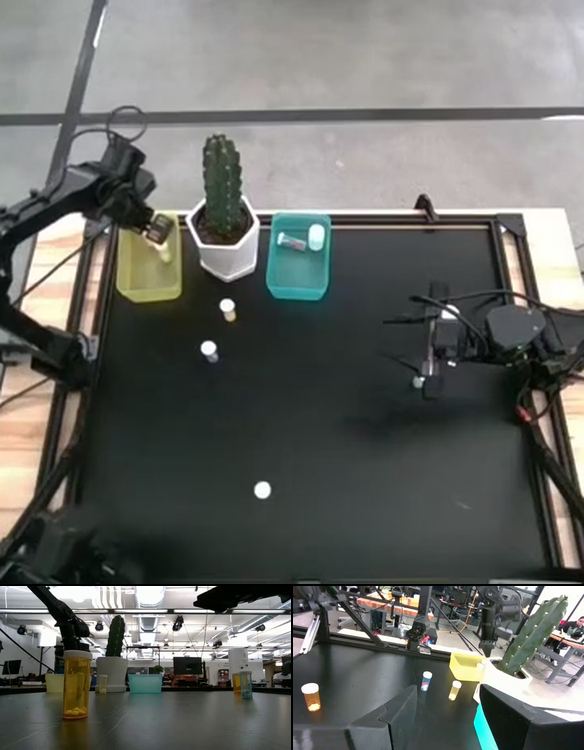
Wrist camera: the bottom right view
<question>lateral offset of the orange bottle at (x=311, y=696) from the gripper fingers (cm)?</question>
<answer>For the orange bottle at (x=311, y=696): 27.1 centimeters left.</answer>
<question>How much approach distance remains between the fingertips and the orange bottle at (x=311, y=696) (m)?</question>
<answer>0.165 meters or so.</answer>
